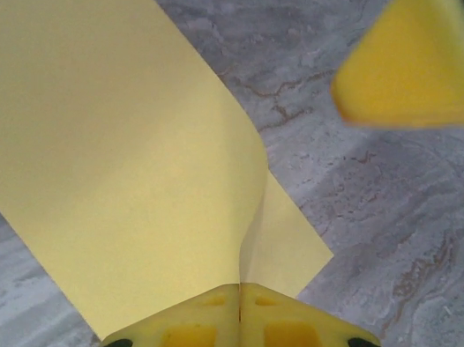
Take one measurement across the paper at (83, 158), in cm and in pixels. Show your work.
True span ≈ 10.7 cm
Opposite edges: (7, 219), (206, 63)
Span in the image = √((206 - 7)² + (219 - 63)²) = 253 px
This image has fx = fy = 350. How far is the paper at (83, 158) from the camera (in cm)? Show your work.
Distance = focal length · true span / span in the image = 350 · 10.7 / 253 = 14.8 cm
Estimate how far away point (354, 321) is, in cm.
16.3
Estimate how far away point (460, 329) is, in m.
0.181
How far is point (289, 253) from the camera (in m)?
0.160
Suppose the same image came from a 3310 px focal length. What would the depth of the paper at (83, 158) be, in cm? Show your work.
Distance = focal length · true span / span in the image = 3310 · 10.7 / 253 = 140.0 cm
